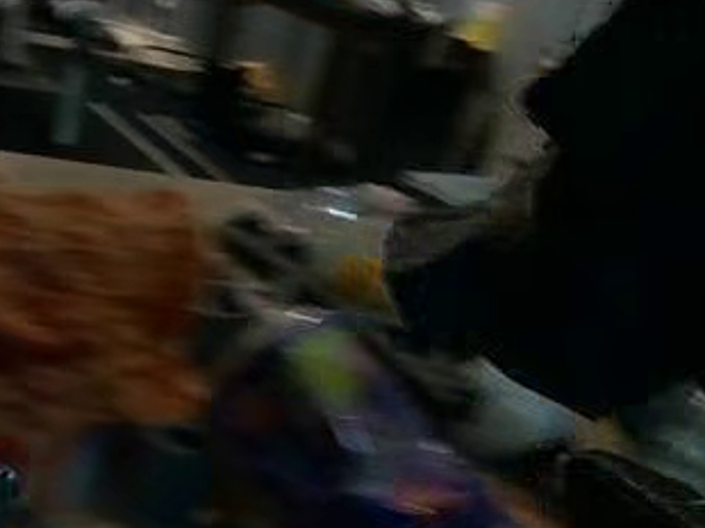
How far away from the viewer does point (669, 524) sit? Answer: 3.4in
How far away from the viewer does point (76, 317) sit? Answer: 12.5in
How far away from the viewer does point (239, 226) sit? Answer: 22.8in
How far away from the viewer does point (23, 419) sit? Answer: 11.3in
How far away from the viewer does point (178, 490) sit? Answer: 12.2in
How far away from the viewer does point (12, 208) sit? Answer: 13.3in
